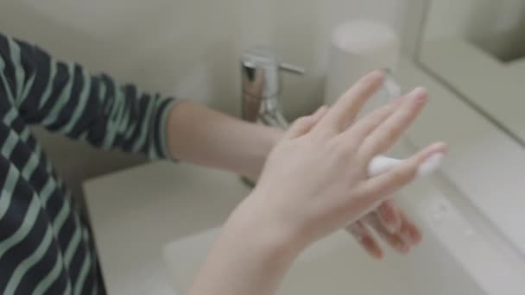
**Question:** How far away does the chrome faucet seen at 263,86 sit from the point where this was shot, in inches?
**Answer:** about 39.4 in

